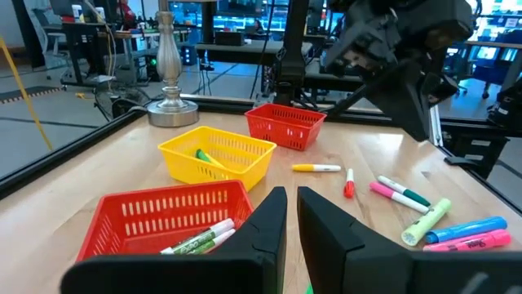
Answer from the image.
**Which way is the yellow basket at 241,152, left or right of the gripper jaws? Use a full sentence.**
Relative to my fingers, the yellow basket at 241,152 is on my left.

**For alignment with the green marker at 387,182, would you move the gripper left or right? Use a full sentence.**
Aligning the TCP with the green marker at 387,182 requires a shift to the right.

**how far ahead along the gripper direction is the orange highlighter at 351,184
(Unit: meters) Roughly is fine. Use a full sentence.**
The orange highlighter at 351,184 lies ahead of the gripper tips, along the gripper axis, by 0.28 m.

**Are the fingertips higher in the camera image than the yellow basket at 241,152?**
No.

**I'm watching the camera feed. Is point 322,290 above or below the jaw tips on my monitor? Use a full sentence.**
Point 322,290 appears below the jaw tips in the image.

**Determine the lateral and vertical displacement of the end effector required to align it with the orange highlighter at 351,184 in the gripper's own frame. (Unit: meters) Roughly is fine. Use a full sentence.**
In gripper coordinates, pointing the fingers straight at the orange highlighter at 351,184 calls for a shift of 0.13 m to the right and 0.14 m down.

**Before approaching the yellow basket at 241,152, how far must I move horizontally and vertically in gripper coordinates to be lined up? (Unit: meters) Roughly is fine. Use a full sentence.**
The alignment correction needed for the yellow basket at 241,152 in the gripper's own frame is 0.05 m to the left and 0.11 m down.

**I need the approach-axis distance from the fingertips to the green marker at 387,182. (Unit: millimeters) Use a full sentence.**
The along-axis distance from the fingertips to the green marker at 387,182 works out to 291 mm.

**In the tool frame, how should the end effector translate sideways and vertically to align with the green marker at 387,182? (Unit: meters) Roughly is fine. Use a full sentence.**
To center the green marker at 387,182 on the tool axis, the gripper moves 0.19 m to the right and 0.14 m down.

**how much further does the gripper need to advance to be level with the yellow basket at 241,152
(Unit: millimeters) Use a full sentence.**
The axial distance from the jaws to the yellow basket at 241,152 is 333 mm.

